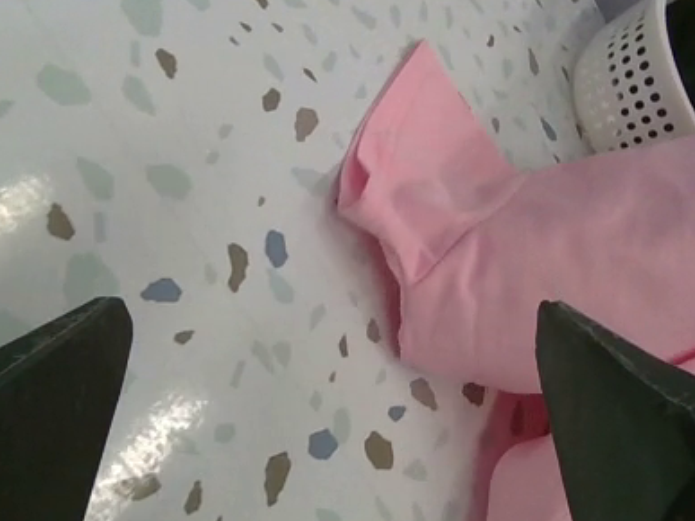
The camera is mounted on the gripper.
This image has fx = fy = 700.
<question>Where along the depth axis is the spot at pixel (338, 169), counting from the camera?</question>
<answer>33.2 cm</answer>
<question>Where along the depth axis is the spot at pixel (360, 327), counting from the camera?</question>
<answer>31.9 cm</answer>
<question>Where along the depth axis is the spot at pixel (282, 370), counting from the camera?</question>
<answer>28.4 cm</answer>
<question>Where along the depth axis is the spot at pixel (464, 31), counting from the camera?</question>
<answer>44.2 cm</answer>
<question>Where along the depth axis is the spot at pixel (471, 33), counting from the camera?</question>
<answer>44.8 cm</answer>
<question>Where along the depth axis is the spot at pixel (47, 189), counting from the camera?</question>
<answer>23.2 cm</answer>
